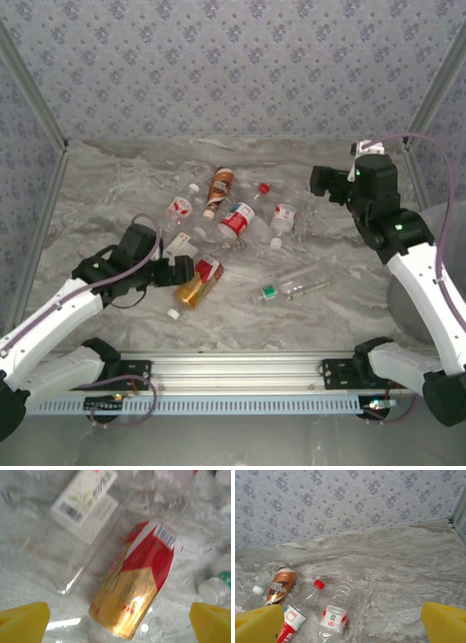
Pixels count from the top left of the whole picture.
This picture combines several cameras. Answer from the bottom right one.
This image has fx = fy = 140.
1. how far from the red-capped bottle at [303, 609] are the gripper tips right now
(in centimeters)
38.3
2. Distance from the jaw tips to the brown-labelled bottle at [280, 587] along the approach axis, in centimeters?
27.7
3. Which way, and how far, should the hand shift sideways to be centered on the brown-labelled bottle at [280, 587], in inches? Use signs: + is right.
-8.5
